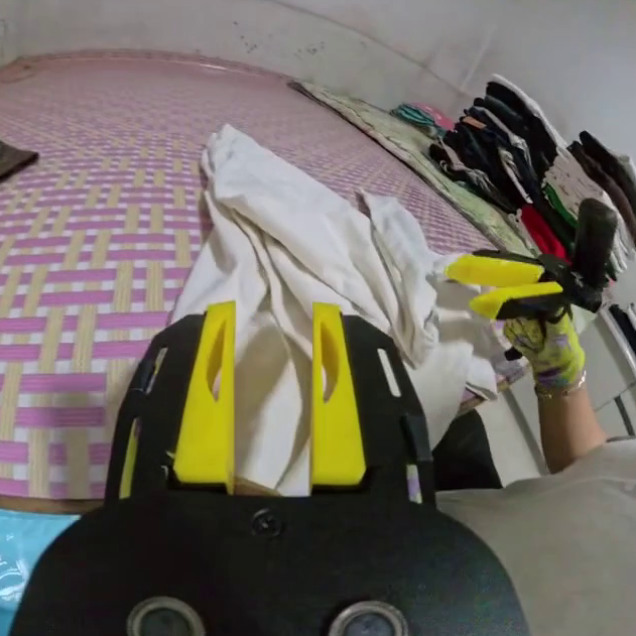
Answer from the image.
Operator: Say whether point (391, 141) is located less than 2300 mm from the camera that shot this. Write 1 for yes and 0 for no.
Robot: 1
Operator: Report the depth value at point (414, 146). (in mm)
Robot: around 1104 mm
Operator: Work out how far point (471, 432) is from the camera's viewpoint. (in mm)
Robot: around 594 mm
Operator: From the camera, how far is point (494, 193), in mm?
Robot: around 926 mm
